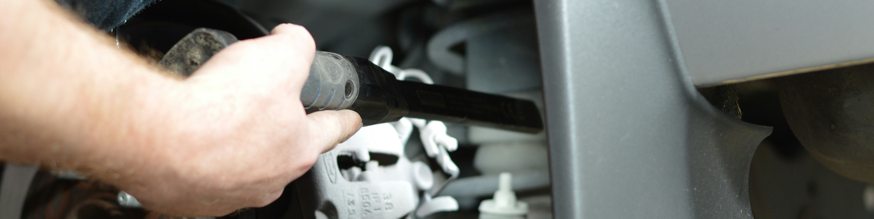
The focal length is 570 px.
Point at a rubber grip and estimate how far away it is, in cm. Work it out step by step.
Pixel: (315, 89)
Endpoints: (172, 47), (357, 89)
Apparent size = sqrt((357 - 172)^2 + (89 - 47)^2) = 190 px
Physical size ≈ 12.5 cm
Distance = focal length * physical size / apparent size = 570 * 12.5 / 190 = 37.5 cm
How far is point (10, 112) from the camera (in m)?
0.247
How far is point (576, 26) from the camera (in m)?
0.356
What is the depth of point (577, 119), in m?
0.349
